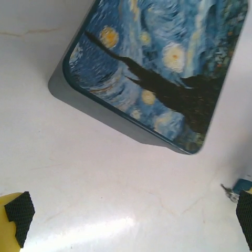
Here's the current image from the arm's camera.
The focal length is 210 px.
**How far from the camera would you say the painted tin at <156, 68> is?**
14.9 centimeters

**From the camera's point of view, is point <246, 230> more than 4 centimeters away? Yes or no?**
yes

**How much is the distance from the painted tin at <156, 68> to point <76, 78>?**
6.0 centimeters

**How much is the distance from point <61, 27> to point <246, 230>?**
20.2 centimeters

